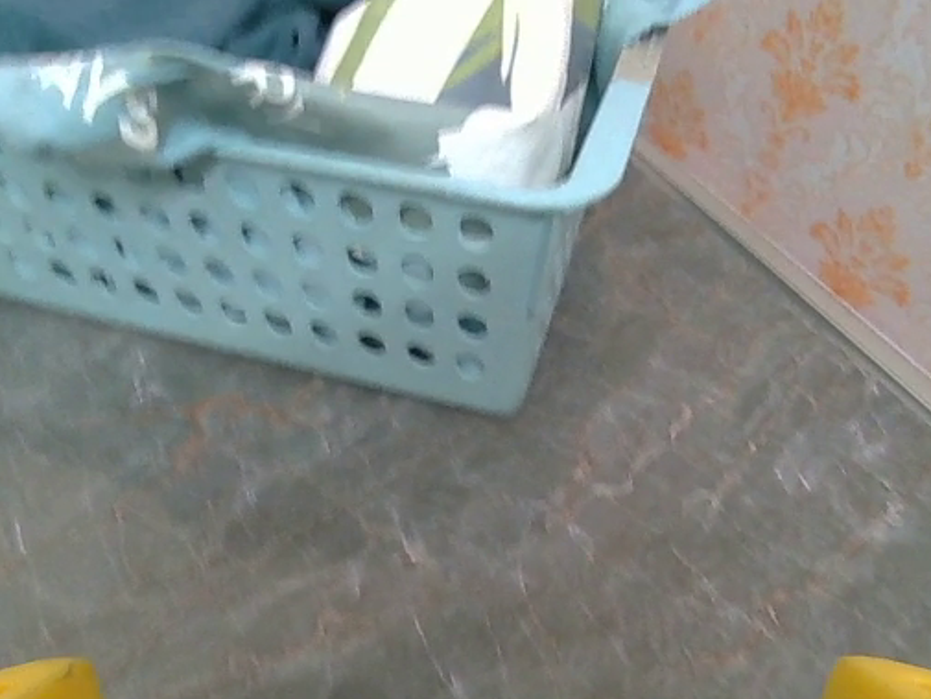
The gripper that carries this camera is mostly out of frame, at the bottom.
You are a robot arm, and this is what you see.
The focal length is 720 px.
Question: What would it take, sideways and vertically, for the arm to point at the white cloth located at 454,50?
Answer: Translate 0.2cm to the left and 7.7cm up.

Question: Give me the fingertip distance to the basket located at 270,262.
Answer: Estimated at 13.7cm.

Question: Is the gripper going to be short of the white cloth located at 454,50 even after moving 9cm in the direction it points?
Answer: Yep.

